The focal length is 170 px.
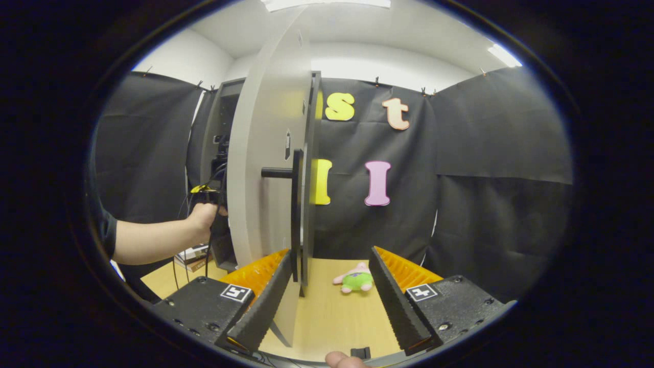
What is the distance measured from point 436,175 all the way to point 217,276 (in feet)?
4.387

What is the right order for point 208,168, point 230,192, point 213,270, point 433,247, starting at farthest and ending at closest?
point 433,247 → point 213,270 → point 208,168 → point 230,192

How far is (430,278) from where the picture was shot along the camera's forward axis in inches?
2.92

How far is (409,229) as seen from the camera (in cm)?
90.3

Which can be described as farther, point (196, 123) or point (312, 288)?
point (196, 123)

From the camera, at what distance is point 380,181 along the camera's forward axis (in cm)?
91.2

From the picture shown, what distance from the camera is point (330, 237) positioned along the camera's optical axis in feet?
3.056

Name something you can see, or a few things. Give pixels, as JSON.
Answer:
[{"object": "door", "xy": [265, 168]}]

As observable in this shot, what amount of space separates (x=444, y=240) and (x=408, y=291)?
1021 millimetres

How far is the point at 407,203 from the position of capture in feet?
2.960

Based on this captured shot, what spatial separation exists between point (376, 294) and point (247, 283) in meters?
0.641

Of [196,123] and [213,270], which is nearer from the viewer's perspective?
[213,270]

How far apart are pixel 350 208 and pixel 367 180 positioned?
204 millimetres

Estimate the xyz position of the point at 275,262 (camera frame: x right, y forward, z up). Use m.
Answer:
(-0.043, 0.116, -0.069)

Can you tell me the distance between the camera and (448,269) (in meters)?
0.664

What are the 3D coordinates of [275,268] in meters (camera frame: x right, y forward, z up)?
(-0.041, 0.108, -0.071)

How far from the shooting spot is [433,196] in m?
0.887

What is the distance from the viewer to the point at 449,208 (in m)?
0.783
